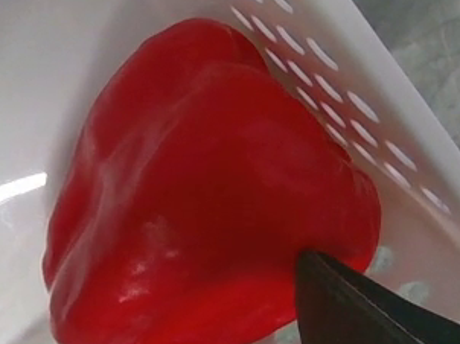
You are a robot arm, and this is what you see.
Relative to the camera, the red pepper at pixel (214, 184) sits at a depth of 13.7 cm.
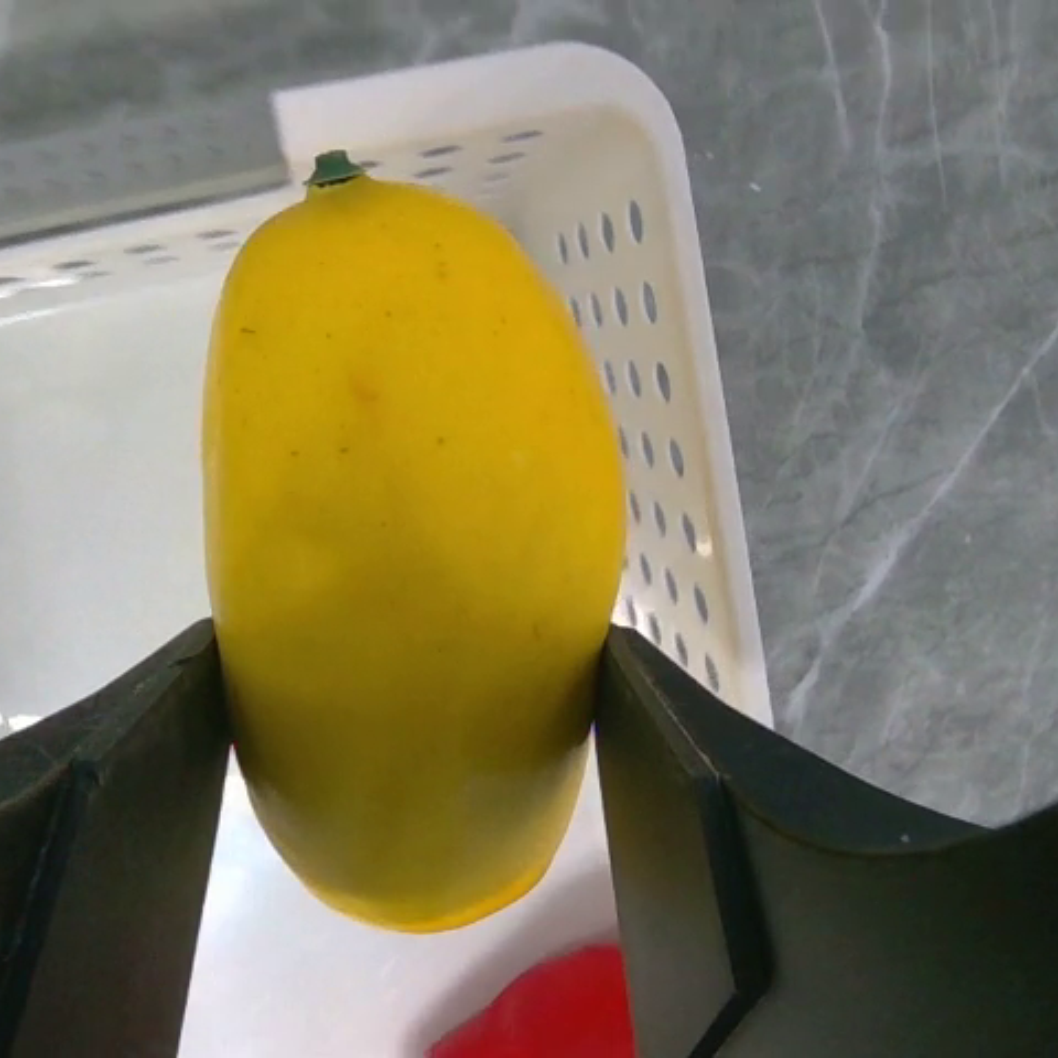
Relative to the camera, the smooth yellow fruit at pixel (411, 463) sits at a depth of 10.9 cm.
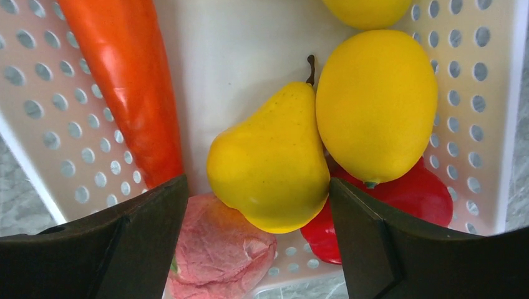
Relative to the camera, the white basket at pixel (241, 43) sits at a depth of 17.4 cm.
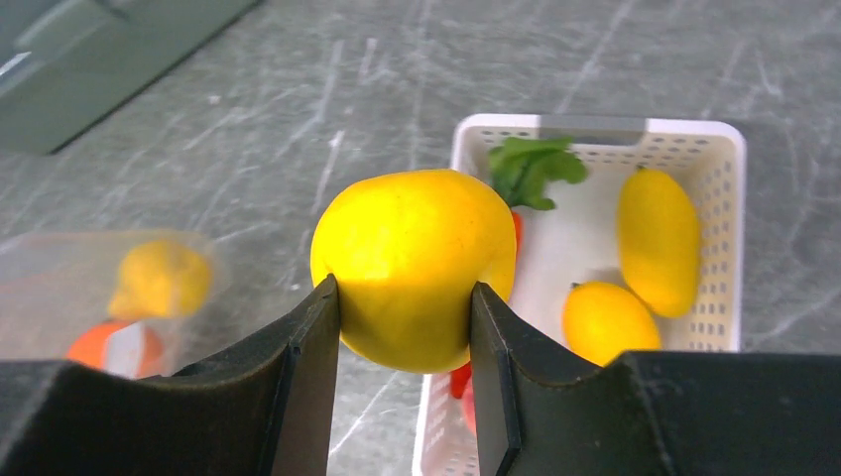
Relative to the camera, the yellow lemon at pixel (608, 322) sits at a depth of 32.6 cm.
